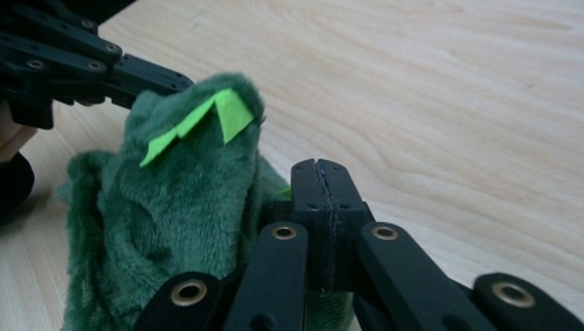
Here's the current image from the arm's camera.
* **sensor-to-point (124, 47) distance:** 360 millimeters
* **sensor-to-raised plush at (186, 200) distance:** 98 millimeters
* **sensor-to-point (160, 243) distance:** 98 millimeters
